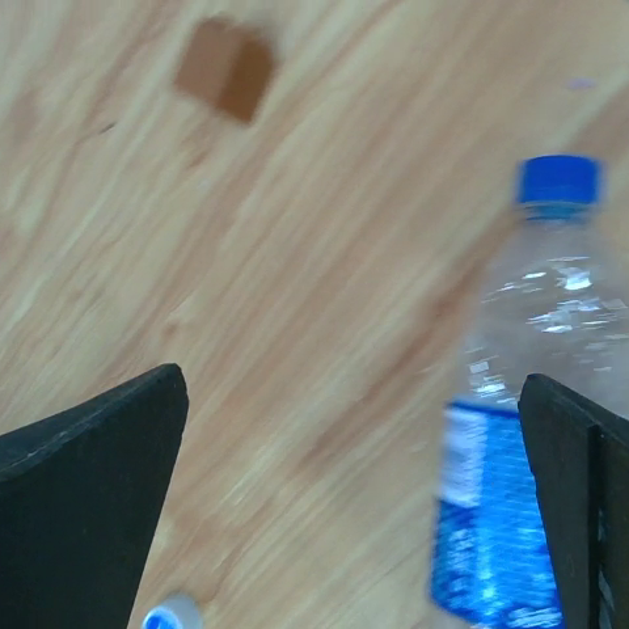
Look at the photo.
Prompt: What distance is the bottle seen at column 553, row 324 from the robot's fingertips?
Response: 8.4 cm

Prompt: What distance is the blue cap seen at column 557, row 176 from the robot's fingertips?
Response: 11.0 cm

